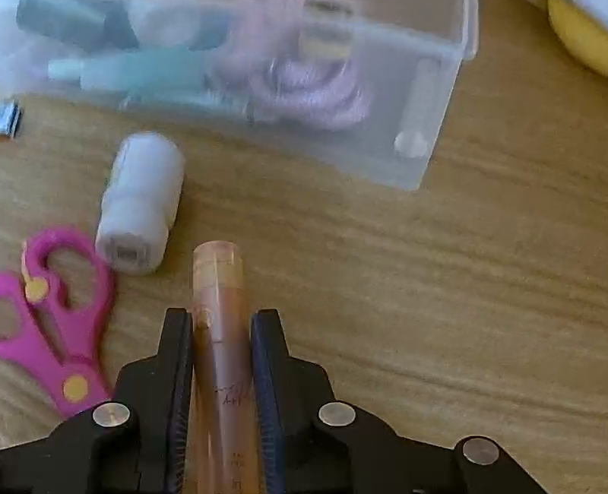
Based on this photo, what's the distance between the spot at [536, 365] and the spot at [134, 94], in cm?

Roughly 21.5 cm.

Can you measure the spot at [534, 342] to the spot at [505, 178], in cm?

About 8.3 cm, straight-line.

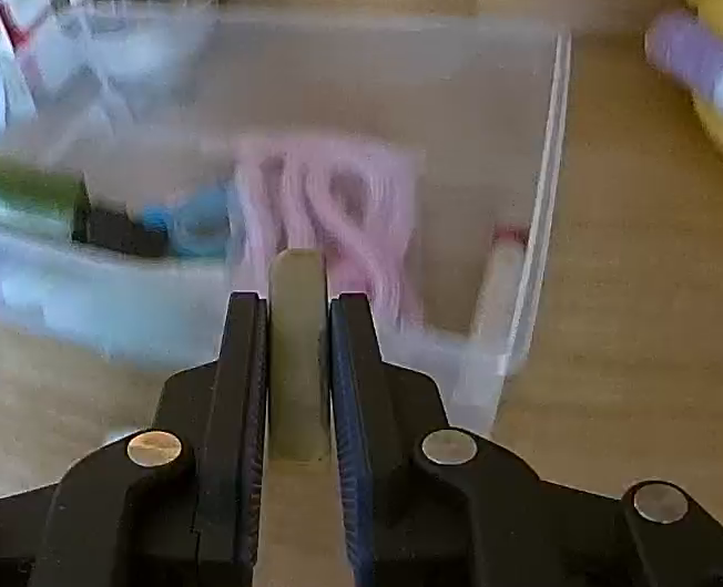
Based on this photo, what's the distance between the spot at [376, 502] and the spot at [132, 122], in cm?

Roughly 34.2 cm.

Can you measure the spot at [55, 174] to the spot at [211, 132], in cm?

About 10.9 cm, straight-line.

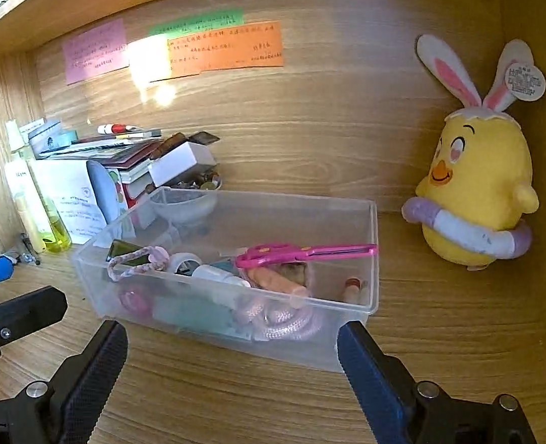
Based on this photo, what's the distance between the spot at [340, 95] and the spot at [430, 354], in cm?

Roughly 32.5 cm.

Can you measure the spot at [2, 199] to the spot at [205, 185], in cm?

About 37.8 cm, straight-line.

